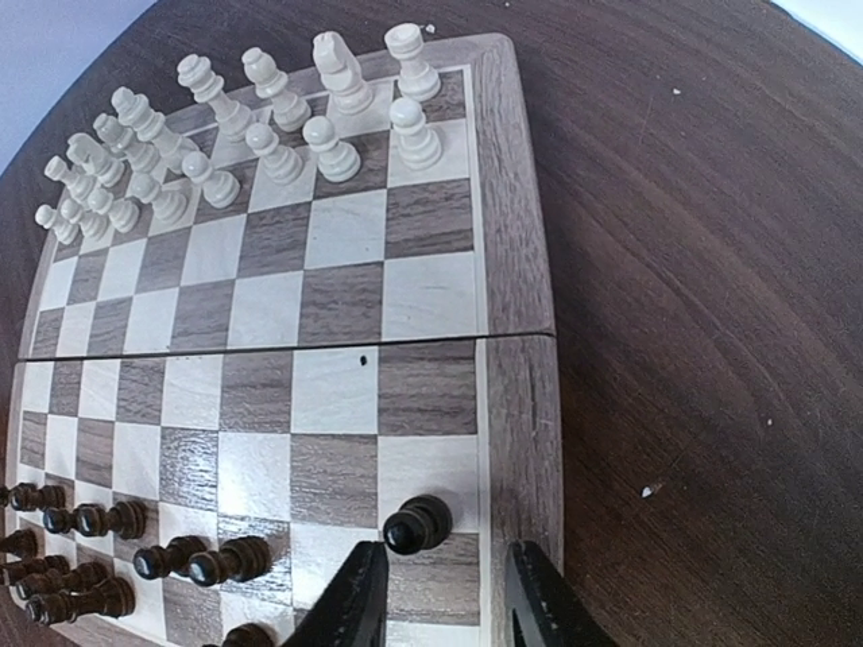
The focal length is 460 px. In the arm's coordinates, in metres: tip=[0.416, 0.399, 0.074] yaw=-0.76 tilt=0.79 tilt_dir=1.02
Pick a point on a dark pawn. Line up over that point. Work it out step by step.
Dark pawn: at (421, 525)
Spot straight below the gripper: (468, 546)
Gap right in the image ≈ -0.008 m
Gap up in the image ≈ 0.008 m
Image right, in the arm's axes = (cos(yaw), sin(yaw)) = (cos(-0.76), sin(-0.76)) = (0.725, -0.689)
Image up, in the arm's axes = (-sin(yaw), cos(yaw)) = (0.689, 0.725)
Move = gap right × image right + gap up × image up = -0.008 × (0.725, -0.689) + 0.008 × (0.689, 0.725) = (0.000, 0.011) m
New position = tip + move = (0.416, 0.399) + (0.000, 0.011) = (0.416, 0.410) m
Length of the move = √(0.000² + 0.011²) = 0.011 m
Lined up before the move (within 0.02 m)? 0.011 < 0.02, so yes
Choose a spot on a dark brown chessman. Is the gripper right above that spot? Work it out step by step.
Dark brown chessman: at (240, 560)
Spot straight below the gripper: (468, 546)
Gap right in the image ≈ -0.072 m
Gap up in the image ≈ -0.010 m
Image right, in the arm's axes = (cos(yaw), sin(yaw)) = (cos(-0.76), sin(-0.76)) = (0.725, -0.689)
Image up, in the arm's axes = (-sin(yaw), cos(yaw)) = (0.689, 0.725)
Move = gap right × image right + gap up × image up = -0.072 × (0.725, -0.689) + (-0.010) × (0.689, 0.725) = (-0.059, 0.042) m
New position = tip + move = (0.416, 0.399) + (-0.059, 0.042) = (0.357, 0.441) m
Length of the move = √((-0.059)² + 0.042²) = 0.072 m
Lined up (within 0.02 m)? 0.072 ≥ 0.02, so no
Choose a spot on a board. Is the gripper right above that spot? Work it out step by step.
Board: at (306, 356)
Spot straight below the gripper: (468, 546)
Gap right in the image ≈ -0.052 m
Gap up in the image ≈ 0.059 m
Image right, in the arm's axes = (cos(yaw), sin(yaw)) = (cos(-0.76), sin(-0.76)) = (0.725, -0.689)
Image up, in the arm's axes = (-sin(yaw), cos(yaw)) = (0.689, 0.725)
Move = gap right × image right + gap up × image up = -0.052 × (0.725, -0.689) + 0.059 × (0.689, 0.725) = (0.003, 0.079) m
New position = tip + move = (0.416, 0.399) + (0.003, 0.079) = (0.419, 0.478) m
Length of the move = √(0.003² + 0.079²) = 0.079 m
Lined up (within 0.02 m)? 0.079 ≥ 0.02, so no
